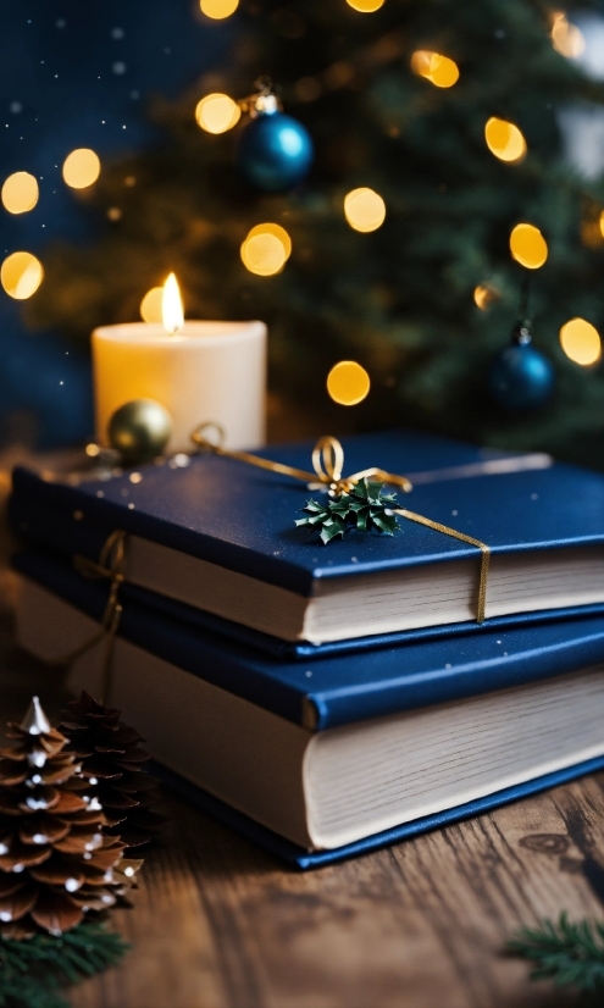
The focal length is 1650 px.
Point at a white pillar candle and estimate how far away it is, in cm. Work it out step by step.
Location: (186, 377)
Opposite edges: (93, 364), (265, 388)
Size in pixels = √((265 − 93)² + (388 − 364)²) = 174 px
Physical size ≈ 7.7 cm
Depth = focal length × physical size / size in pixels = 1650 × 7.7 / 174 = 73.0 cm
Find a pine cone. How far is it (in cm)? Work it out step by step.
Location: (114, 769)
Opposite edges: (82, 692), (148, 842)
Size in pixels = √((148 − 82)² + (842 − 692)²) = 164 px
Physical size ≈ 5.8 cm
Depth = focal length × physical size / size in pixels = 1650 × 5.8 / 164 = 58.4 cm
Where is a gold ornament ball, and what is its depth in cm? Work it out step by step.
Location: (139, 430)
Opposite edges: (121, 454), (160, 403)
Size in pixels = √((160 − 121)² + (454 − 403)²) = 64 px
Physical size ≈ 2.8 cm
Depth = focal length × physical size / size in pixels = 1650 × 2.8 / 64 = 72.2 cm
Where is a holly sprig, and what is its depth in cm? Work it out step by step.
Location: (352, 511)
Opposite edges: (295, 522), (395, 504)
Size in pixels = √((395 − 295)² + (522 − 504)²) = 102 px
Physical size ≈ 3.8 cm
Depth = focal length × physical size / size in pixels = 1650 × 3.8 / 102 = 61.5 cm
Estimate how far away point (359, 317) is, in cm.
78.5
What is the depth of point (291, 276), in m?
0.801
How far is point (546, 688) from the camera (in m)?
0.620
